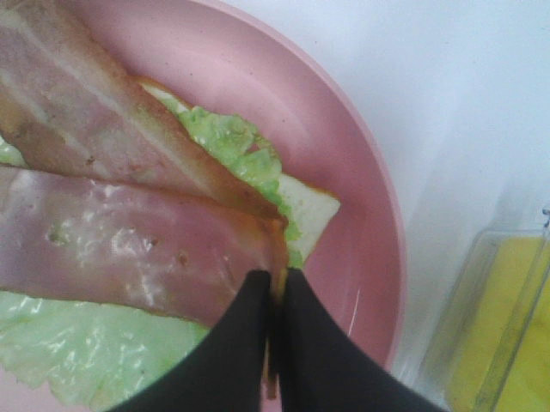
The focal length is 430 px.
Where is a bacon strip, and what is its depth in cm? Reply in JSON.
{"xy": [84, 239], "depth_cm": 13.8}
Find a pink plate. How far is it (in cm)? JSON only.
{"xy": [228, 63], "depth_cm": 17.6}
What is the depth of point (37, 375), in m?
0.146
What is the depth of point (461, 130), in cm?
21.1
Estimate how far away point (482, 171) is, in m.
0.214
